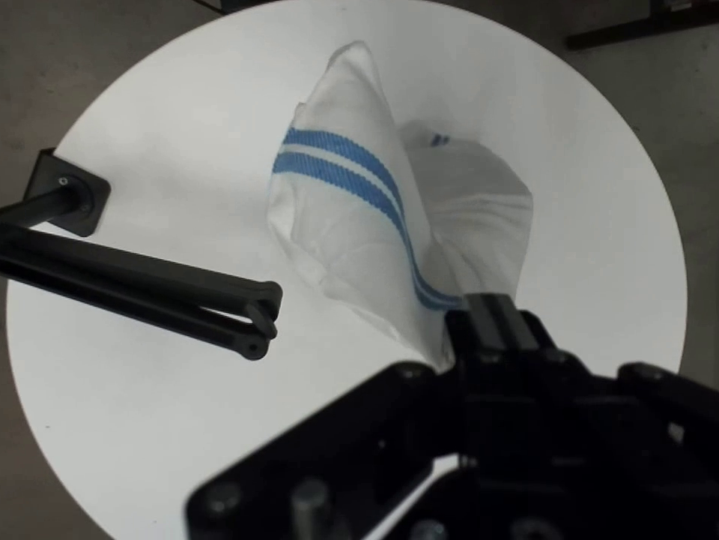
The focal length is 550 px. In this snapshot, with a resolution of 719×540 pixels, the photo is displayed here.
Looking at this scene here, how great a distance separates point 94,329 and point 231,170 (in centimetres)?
27.9

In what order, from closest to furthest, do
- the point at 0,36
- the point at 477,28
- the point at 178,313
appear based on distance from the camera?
1. the point at 178,313
2. the point at 477,28
3. the point at 0,36

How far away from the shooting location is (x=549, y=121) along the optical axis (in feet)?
2.170

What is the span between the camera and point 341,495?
97 millimetres

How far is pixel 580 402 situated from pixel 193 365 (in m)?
0.709

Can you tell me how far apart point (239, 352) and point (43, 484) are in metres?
1.470

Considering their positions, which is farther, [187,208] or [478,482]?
[187,208]

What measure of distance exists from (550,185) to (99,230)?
56.6 centimetres

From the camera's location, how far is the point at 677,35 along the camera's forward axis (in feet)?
4.289

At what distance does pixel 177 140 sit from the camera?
2.193 ft

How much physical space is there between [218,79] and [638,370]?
62.4 centimetres

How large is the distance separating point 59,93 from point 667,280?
1312 mm

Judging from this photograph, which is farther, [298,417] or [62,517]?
[62,517]

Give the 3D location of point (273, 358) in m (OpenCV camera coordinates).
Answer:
(-0.116, 0.120, 0.752)

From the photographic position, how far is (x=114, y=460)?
79.0cm

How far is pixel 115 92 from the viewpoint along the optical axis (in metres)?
0.653

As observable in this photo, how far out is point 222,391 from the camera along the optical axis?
0.766 metres

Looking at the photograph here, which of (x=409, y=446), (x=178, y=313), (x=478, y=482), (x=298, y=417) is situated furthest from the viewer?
(x=298, y=417)

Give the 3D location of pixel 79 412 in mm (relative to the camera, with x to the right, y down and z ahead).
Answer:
(-379, 193, 764)

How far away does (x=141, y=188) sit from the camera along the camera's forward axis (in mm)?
684

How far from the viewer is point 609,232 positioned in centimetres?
70.3

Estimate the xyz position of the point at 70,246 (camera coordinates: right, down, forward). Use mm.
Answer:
(-247, -20, 482)

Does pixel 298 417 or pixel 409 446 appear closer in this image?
pixel 409 446
